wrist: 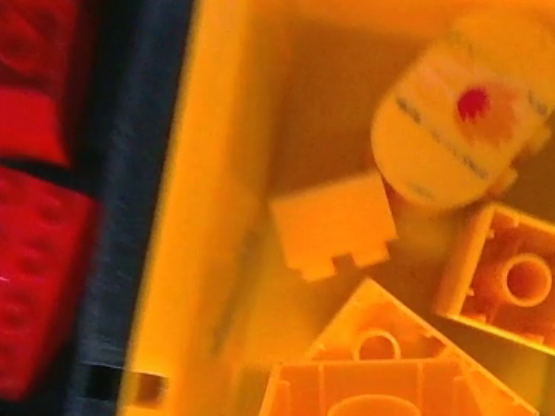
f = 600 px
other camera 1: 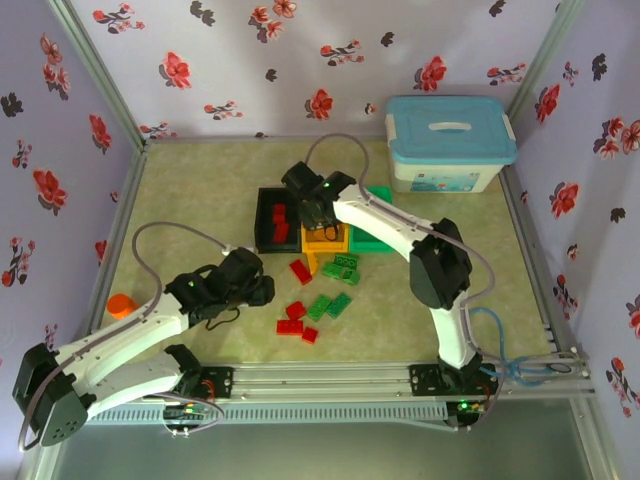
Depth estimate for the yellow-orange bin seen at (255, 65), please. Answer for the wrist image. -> 14.2 centimetres.
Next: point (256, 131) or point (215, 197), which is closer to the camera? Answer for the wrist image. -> Point (215, 197).
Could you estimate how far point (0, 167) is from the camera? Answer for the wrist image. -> 18.9 centimetres.
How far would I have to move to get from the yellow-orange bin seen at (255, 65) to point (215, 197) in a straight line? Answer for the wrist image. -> 3.6 centimetres.
